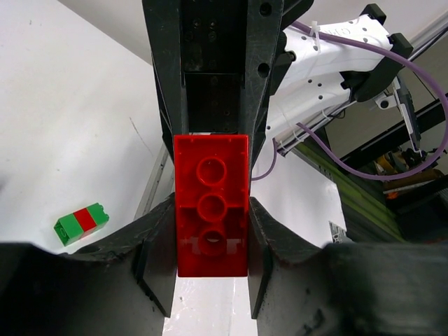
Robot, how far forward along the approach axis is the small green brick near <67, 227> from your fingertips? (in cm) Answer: 8.4
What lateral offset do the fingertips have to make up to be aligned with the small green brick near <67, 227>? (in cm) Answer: left: 19.9
